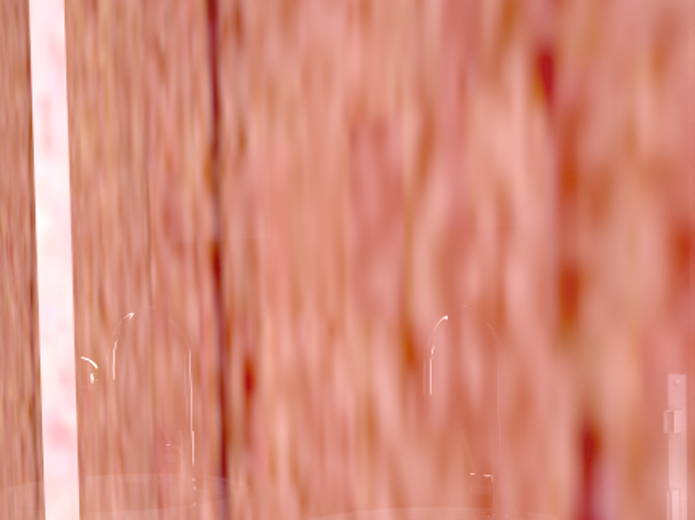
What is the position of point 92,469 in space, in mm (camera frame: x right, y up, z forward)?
(-82, -68, 457)

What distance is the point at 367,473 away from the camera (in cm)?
27

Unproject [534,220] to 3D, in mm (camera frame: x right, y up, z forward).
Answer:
(28, 6, 218)

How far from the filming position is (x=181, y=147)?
1.21 feet

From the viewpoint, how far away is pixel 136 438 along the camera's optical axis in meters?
0.41

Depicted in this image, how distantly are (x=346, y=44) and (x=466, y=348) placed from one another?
71mm

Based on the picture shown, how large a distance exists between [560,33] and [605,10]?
1 centimetres

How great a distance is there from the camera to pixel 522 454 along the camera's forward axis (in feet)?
0.73

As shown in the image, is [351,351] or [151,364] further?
[151,364]

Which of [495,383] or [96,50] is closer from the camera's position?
[495,383]

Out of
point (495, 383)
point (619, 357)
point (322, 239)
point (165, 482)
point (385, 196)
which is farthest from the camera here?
point (165, 482)

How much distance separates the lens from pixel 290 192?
30cm

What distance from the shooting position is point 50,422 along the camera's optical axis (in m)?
0.50

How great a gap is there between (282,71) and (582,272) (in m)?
0.12

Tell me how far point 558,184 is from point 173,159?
0.59ft

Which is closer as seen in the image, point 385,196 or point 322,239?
point 385,196

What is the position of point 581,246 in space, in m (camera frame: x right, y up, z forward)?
(0.03, 0.00, 0.21)

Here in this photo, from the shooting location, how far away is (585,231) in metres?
0.21

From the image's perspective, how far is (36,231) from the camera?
504mm

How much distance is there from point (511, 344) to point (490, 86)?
1.6 inches

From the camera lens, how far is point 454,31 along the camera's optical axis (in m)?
0.24

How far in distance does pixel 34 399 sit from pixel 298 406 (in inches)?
9.3

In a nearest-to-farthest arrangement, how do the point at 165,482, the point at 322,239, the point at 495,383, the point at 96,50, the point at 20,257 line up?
the point at 495,383 → the point at 322,239 → the point at 165,482 → the point at 96,50 → the point at 20,257
